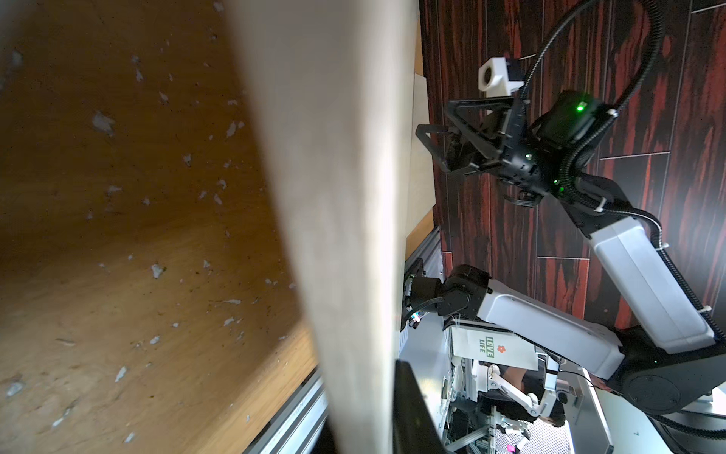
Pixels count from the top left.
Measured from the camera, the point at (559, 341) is 404 mm away.
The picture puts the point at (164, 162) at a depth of 157 mm.
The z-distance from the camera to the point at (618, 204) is 318 mm.
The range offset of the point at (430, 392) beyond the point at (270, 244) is 393 mm.
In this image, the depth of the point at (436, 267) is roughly 735 mm.
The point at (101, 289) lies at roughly 133 mm from the camera.
